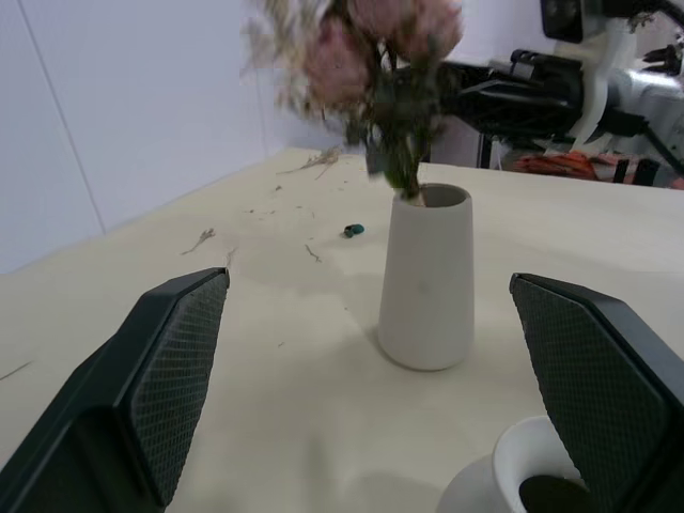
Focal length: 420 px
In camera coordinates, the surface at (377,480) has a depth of 0.25 metres.
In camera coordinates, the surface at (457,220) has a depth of 0.28 metres.
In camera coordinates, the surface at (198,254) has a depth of 0.56 metres.
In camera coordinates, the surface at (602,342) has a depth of 0.07 metres.
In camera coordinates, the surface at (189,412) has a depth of 0.08 metres.
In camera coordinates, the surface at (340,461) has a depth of 0.27 metres.
